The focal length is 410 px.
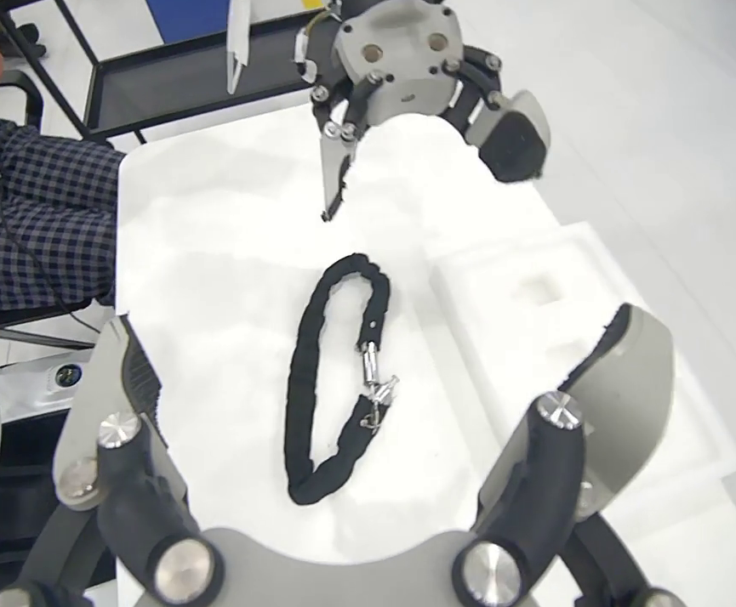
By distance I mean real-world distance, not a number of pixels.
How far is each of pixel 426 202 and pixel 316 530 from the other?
42.5 cm

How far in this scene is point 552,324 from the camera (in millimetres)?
448

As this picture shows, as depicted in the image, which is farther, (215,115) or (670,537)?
(215,115)

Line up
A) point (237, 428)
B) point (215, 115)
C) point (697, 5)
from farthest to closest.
point (697, 5), point (215, 115), point (237, 428)

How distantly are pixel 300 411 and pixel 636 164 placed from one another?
5.046 feet

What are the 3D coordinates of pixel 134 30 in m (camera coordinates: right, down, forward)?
(-1.194, -1.385, 1.913)

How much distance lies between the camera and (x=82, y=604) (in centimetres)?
7.1

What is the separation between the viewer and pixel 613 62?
66.72 inches

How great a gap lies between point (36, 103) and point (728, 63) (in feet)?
8.341

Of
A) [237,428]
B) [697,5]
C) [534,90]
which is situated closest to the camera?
[237,428]

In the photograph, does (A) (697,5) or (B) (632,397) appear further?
(A) (697,5)

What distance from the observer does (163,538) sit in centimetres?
6.3

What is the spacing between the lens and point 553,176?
1401mm

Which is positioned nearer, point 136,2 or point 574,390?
point 574,390

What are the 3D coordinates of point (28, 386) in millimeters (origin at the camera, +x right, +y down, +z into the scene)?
(-638, 156, 716)

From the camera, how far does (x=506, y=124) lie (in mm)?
228

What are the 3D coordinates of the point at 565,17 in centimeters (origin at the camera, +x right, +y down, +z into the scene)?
(94.1, -137.2, 187.7)

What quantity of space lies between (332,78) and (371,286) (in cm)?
28.2

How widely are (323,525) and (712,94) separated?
2.154 metres

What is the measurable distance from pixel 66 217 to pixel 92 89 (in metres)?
0.646

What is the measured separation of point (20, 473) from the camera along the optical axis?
68.0 centimetres

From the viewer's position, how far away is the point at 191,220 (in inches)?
22.66

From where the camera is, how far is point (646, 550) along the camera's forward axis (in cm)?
37.3
